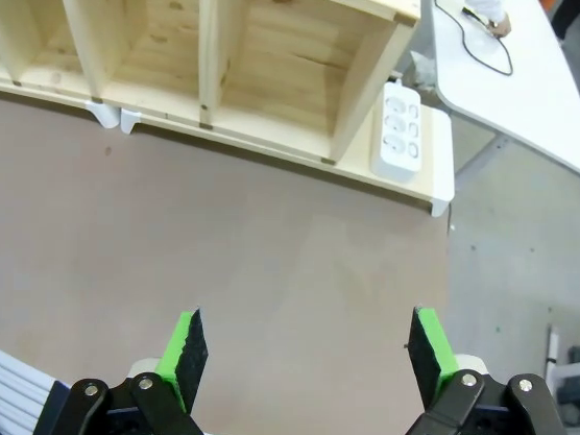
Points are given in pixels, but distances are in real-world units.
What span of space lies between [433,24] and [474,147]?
121.5cm

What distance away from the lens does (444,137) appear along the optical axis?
0.64 m

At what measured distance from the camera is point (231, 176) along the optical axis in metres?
0.58

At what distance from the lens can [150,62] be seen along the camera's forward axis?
557 mm

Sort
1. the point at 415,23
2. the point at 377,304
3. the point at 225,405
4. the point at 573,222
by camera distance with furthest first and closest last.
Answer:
1. the point at 573,222
2. the point at 377,304
3. the point at 225,405
4. the point at 415,23

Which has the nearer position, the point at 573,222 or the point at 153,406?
the point at 153,406

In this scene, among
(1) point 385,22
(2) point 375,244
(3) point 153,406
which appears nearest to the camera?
(3) point 153,406

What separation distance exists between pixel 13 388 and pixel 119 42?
1.790 ft

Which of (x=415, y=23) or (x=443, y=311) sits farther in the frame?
(x=443, y=311)

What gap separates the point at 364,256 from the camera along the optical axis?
0.57 m

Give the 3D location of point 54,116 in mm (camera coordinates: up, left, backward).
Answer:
(178, 419, -563)

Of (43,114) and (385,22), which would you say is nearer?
(385,22)

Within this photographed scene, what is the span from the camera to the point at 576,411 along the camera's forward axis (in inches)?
53.53

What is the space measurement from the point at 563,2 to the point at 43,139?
383.9cm

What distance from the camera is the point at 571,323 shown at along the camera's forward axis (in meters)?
1.62

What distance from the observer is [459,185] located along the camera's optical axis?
3.884 ft

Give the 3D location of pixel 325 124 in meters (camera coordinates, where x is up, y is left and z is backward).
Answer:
(0.144, -0.055, -0.571)

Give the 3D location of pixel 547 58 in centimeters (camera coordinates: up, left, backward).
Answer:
(54.8, -88.6, -100.5)

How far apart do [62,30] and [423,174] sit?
27.84 inches

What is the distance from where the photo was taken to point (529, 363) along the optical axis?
4.870 feet

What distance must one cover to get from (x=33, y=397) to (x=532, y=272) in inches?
82.07

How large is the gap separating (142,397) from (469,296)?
173.9 centimetres

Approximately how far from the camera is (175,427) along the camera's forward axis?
81 millimetres
